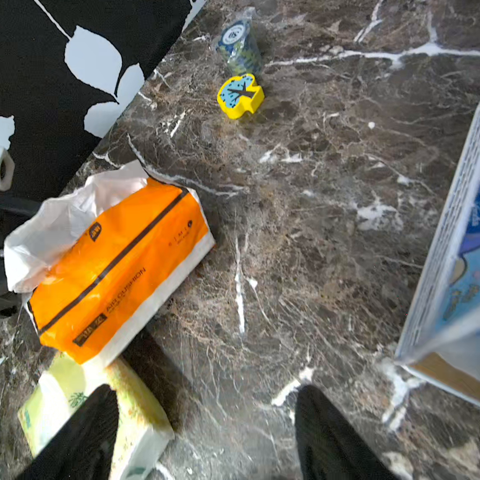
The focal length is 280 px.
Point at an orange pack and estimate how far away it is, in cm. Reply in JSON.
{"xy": [101, 293], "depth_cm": 20.6}
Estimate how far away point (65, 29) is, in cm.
40.0
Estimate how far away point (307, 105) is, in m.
0.30
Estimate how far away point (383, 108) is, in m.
0.26
